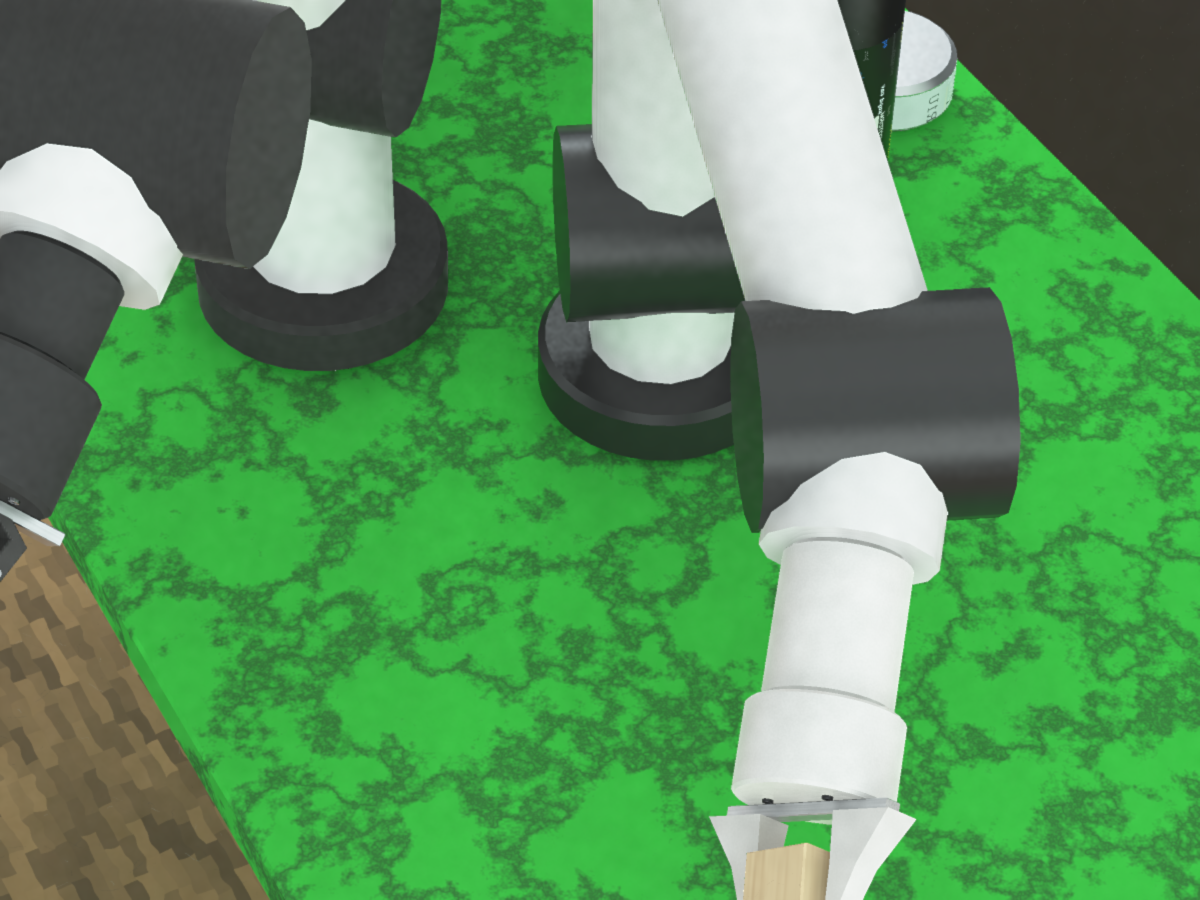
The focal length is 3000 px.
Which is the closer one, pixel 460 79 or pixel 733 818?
pixel 733 818

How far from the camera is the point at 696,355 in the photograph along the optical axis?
1.622 meters

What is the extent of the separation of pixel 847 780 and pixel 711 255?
1.268 ft

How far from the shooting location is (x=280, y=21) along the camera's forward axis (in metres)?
1.230

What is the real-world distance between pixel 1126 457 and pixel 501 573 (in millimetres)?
353

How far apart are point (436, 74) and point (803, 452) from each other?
2.132 ft

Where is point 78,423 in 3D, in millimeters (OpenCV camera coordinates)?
(-210, -11, 1207)

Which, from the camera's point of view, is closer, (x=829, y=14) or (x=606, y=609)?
(x=829, y=14)

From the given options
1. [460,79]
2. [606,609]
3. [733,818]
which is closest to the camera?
[733,818]

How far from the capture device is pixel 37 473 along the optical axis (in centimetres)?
119.1

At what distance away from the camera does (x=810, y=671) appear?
1276 mm

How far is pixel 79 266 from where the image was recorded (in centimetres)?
121.2

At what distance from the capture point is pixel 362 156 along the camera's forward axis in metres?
1.619

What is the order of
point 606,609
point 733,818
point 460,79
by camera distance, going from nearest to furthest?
point 733,818
point 606,609
point 460,79

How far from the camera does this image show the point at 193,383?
1674 mm

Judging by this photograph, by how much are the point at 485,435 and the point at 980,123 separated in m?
0.404

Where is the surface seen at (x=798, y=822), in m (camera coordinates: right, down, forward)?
(0.097, 0.182, 1.469)

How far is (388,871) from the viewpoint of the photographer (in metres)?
1.444

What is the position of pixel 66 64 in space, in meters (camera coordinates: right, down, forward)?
(-0.215, -0.155, 1.207)

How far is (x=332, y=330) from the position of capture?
1.658 meters

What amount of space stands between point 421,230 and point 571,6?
0.891ft

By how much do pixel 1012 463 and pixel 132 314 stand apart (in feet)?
1.998
